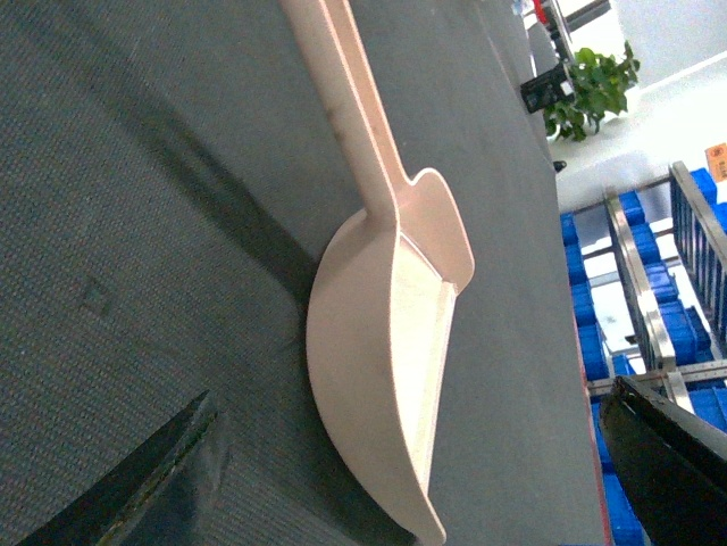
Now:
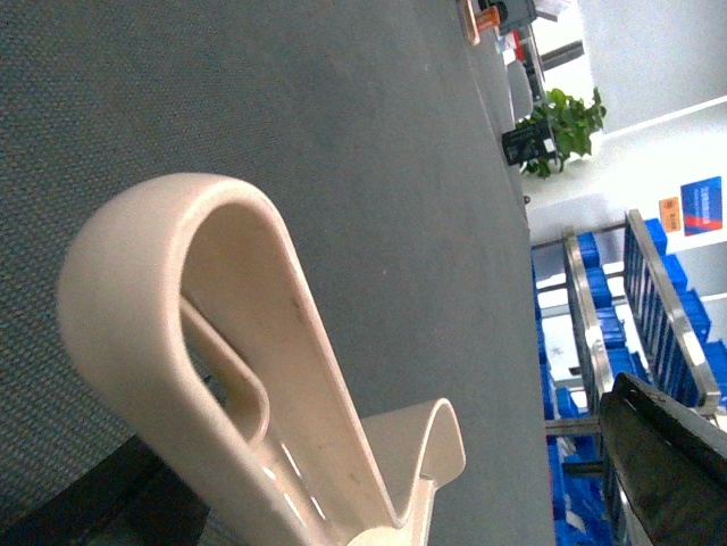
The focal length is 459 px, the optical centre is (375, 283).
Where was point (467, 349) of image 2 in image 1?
[484, 230]
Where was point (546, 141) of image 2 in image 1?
[563, 84]
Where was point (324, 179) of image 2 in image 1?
hidden
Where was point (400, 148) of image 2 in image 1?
[412, 66]
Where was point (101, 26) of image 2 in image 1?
out of view
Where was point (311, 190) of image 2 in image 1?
hidden
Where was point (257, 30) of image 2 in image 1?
out of view
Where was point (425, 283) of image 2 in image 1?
[441, 166]
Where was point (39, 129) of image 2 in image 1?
out of view
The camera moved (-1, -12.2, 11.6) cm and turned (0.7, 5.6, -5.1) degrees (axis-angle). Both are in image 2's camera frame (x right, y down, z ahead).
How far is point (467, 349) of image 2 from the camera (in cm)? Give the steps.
In image 1: (484, 230)
Lens distortion: small
Corrected for the turn = (484, 230) rotated by (-0.7, -5.6, 5.1) degrees = (441, 244)
Shift in y = 244 - 349 = -105 px
Pixels from centre = 244 - 283 = -39 px
Depth = (focal length * move down - pixels from centre * move ahead) / shift = (459 * (-12.2) - (-39) * 11.6) / (-105) = (-5599.8 - (-452.4)) / (-105) = -5147.4 / (-105) = 49.0 cm
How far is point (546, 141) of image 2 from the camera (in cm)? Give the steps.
In image 1: (563, 84)
Lens distortion: small
Corrected for the turn = (563, 84) rotated by (-0.7, -5.6, 5.1) degrees = (528, 112)
Shift in y = 112 - 141 = -29 px
Pixels from centre = 112 - 283 = -171 px
Depth = (focal length * move down - pixels from centre * move ahead) / shift = (459 * (-12.2) - (-171) * 11.6) / (-29) = (-5599.8 - (-1983.6)) / (-29) = -3616.2 / (-29) = 124.7 cm
